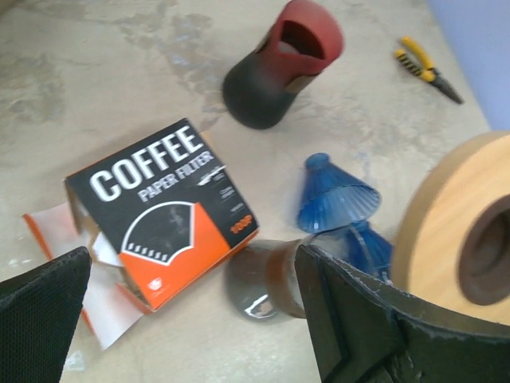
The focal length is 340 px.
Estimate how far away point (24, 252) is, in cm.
30.2
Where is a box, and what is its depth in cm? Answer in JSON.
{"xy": [154, 197], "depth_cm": 30.3}
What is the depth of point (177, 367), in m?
0.323
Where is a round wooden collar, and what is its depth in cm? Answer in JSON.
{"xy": [471, 254], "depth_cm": 16.3}
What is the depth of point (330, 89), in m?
0.501
